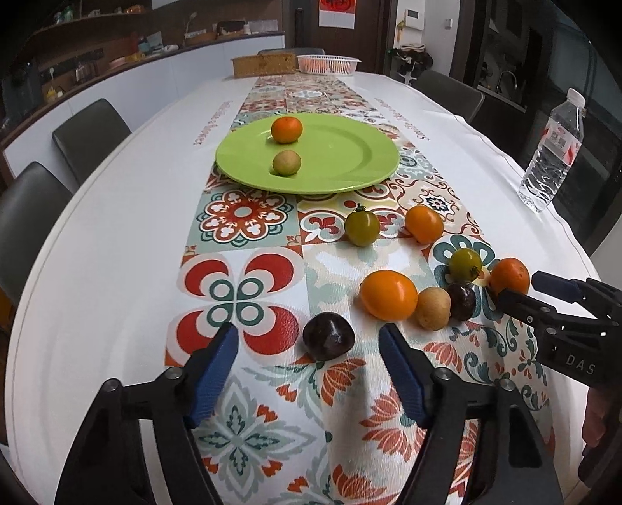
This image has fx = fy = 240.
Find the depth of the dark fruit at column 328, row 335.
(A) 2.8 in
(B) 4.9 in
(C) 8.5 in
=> B
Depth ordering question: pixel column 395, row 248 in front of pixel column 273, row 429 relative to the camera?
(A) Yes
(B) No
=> B
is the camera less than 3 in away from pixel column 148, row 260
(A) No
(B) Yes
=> A
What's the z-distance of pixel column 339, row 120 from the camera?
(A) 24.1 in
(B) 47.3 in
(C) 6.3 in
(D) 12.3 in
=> D
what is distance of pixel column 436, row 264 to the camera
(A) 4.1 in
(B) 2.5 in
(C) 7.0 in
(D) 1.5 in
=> C
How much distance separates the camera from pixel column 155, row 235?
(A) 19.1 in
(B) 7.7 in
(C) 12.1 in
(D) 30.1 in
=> B
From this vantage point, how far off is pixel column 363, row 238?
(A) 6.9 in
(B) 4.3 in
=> A
